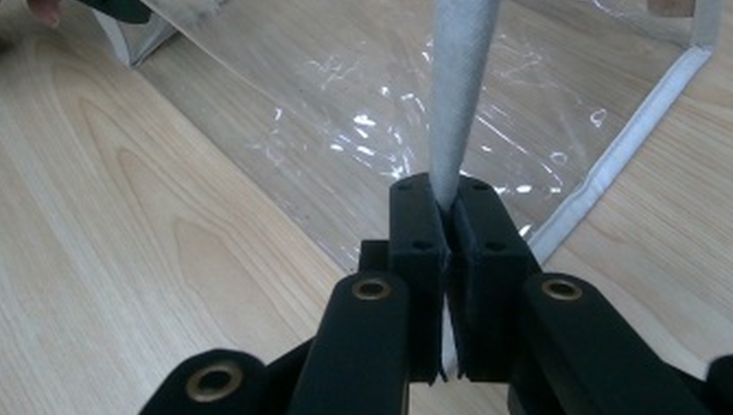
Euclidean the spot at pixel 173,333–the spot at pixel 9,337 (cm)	7.4
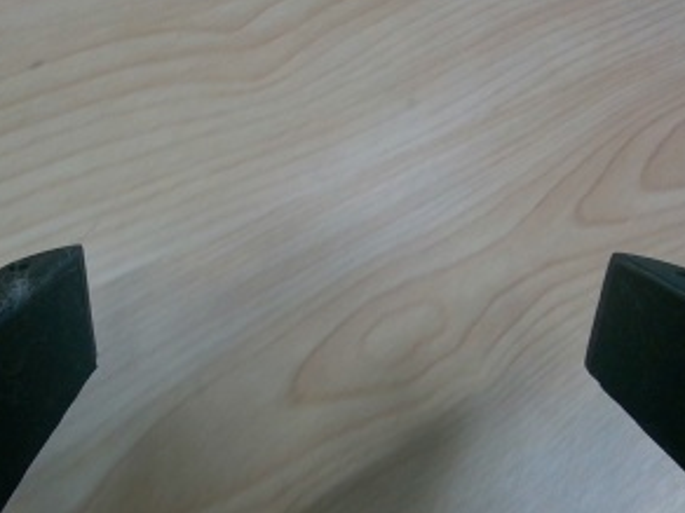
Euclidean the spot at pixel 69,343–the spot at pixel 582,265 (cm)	13.2
